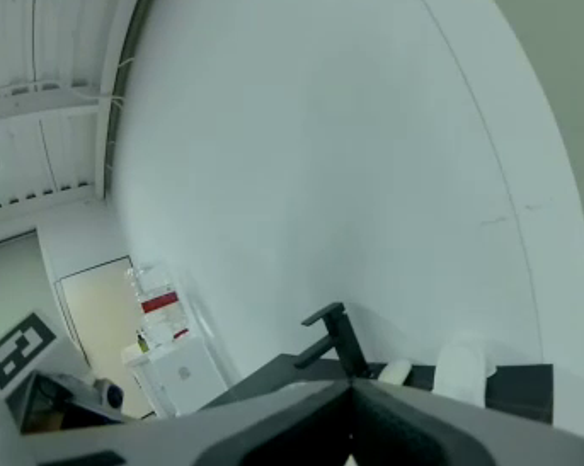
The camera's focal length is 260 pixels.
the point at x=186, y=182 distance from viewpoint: 111 cm
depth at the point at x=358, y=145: 46 cm
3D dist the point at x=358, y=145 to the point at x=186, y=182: 87 cm
